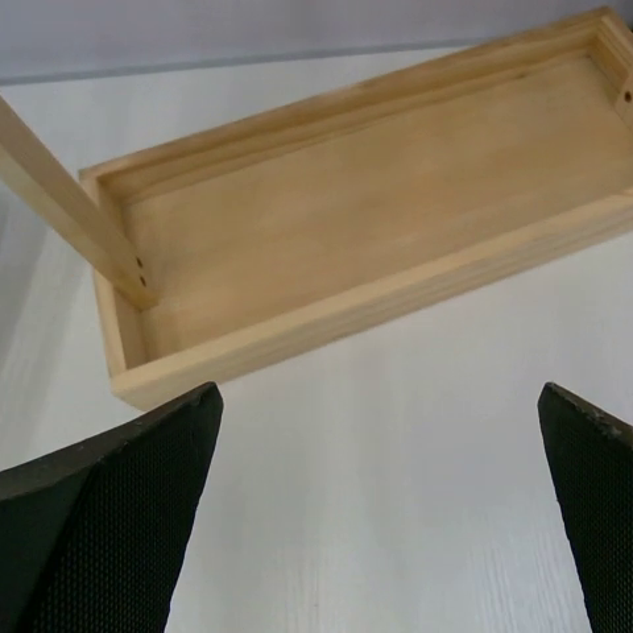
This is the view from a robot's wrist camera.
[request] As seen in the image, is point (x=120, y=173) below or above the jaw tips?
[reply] above
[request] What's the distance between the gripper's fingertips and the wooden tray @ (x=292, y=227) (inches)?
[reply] 15.0
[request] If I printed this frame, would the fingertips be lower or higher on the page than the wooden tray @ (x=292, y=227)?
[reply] lower
